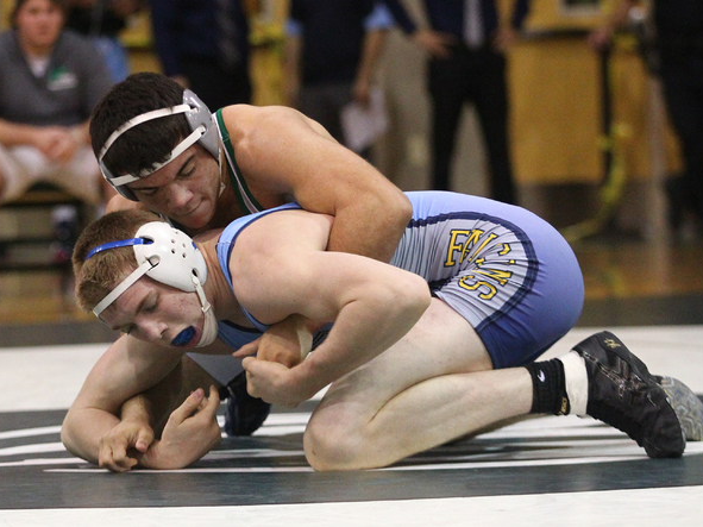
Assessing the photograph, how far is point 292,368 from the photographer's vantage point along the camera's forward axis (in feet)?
12.1

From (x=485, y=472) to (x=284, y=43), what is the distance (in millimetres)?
11063

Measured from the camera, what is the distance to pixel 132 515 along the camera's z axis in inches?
122

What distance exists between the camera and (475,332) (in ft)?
13.4

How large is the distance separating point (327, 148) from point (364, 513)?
1144 millimetres

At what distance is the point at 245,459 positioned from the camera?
4063mm

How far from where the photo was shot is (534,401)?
392cm

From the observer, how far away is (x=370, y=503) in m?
3.14

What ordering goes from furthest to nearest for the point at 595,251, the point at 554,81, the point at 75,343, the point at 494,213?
1. the point at 554,81
2. the point at 595,251
3. the point at 75,343
4. the point at 494,213

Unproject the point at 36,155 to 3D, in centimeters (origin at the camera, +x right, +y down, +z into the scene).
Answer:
(-139, -48, 990)

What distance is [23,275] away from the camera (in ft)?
45.1

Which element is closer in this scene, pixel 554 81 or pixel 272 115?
pixel 272 115

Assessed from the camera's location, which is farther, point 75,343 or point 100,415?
point 75,343

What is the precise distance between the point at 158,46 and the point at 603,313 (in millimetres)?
3574

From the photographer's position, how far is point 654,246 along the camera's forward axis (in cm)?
1297

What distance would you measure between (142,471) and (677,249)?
8.82m

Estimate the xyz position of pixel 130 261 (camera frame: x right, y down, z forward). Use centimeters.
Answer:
(-37, 0, 372)

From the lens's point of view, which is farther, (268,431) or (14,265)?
(14,265)

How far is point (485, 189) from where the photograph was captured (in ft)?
50.9

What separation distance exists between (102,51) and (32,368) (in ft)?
17.2

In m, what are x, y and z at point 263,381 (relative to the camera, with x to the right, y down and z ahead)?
(-0.14, 0.19, 3.65)

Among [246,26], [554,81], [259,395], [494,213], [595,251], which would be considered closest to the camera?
[259,395]

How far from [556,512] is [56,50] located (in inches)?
295
